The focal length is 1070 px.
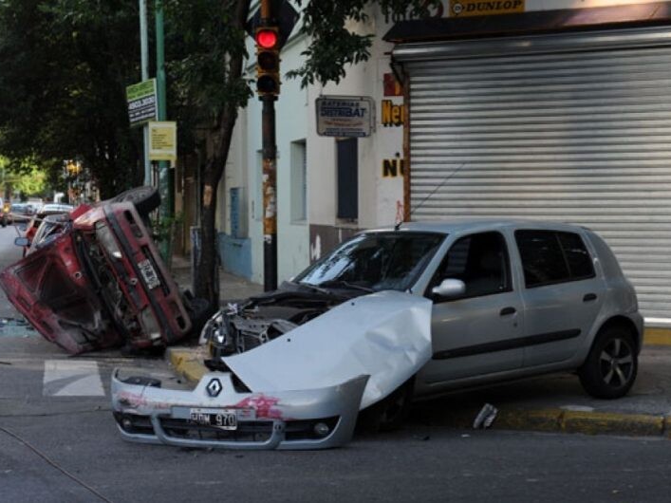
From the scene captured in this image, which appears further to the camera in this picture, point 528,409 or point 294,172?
point 294,172

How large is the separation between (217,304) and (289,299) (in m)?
5.98

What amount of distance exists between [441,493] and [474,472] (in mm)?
645

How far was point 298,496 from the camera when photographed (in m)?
6.36

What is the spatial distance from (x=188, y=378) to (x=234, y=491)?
4.66 meters

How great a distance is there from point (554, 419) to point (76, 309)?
669cm

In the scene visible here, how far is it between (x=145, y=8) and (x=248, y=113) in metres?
5.81

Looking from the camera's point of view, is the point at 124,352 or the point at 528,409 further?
the point at 124,352

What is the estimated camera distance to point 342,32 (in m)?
13.3

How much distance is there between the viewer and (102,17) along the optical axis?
14.8m

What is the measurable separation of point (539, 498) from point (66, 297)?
26.6 feet

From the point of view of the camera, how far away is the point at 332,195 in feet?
57.2

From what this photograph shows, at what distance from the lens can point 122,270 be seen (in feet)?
39.9

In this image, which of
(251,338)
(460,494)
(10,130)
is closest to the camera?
(460,494)

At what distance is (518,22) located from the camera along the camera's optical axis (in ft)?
45.5

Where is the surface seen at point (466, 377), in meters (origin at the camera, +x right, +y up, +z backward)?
(1.04, -1.00, -8.51)

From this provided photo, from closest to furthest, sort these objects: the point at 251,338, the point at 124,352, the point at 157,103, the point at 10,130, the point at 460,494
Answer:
the point at 460,494 < the point at 251,338 < the point at 124,352 < the point at 157,103 < the point at 10,130

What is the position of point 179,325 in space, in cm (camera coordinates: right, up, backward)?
(-182, -86, -1252)

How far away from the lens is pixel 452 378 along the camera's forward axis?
27.6 feet

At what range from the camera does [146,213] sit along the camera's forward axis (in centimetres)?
1340

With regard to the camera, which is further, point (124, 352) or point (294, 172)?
point (294, 172)

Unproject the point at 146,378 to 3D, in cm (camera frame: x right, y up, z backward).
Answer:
(-141, -95, -800)

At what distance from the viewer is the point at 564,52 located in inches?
549
